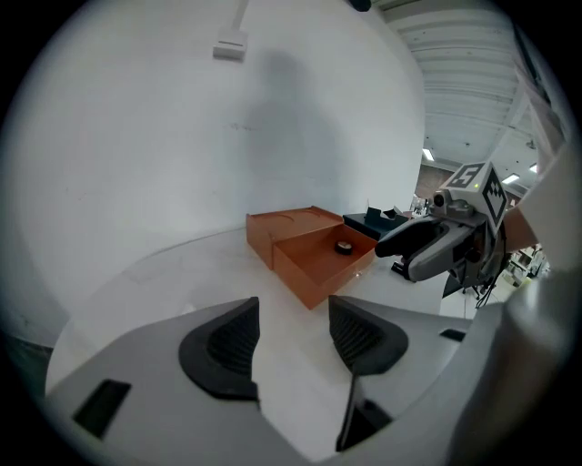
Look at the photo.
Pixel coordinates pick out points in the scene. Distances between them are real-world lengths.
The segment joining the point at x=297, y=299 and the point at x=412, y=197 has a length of 190.3 centimetres.
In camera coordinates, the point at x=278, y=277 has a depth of 26.6 centimetres.
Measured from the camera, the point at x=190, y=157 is 28.6 centimetres away.
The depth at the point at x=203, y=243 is 34.3 centimetres.
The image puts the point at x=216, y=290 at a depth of 21.6 centimetres.
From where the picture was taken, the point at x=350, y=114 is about 47.2 centimetres away.
